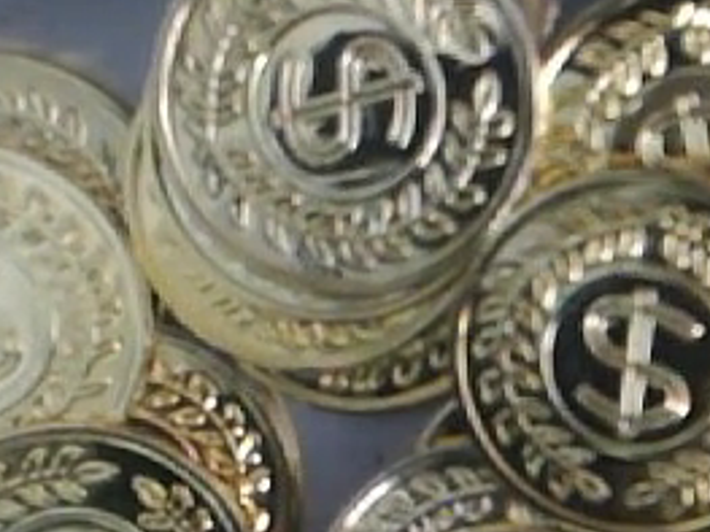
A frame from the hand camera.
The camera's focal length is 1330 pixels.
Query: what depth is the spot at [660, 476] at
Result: 0.121 m.
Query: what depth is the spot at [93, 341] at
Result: 0.129 m.
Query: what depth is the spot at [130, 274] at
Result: 0.128 m.
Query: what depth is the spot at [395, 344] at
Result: 0.125 m.
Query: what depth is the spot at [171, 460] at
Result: 0.129 m.
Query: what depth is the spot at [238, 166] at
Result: 0.124 m.
